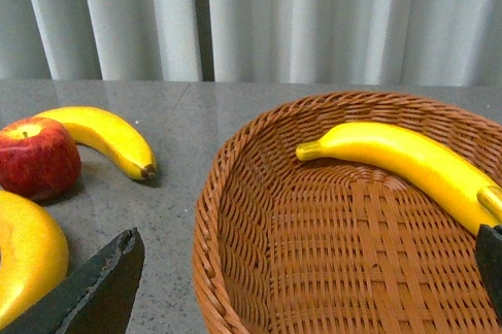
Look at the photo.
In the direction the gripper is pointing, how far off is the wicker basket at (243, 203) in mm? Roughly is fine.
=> 170
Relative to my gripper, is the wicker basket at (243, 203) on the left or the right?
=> left
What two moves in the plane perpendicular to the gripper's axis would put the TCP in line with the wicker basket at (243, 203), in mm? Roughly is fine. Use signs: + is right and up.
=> -23, -123
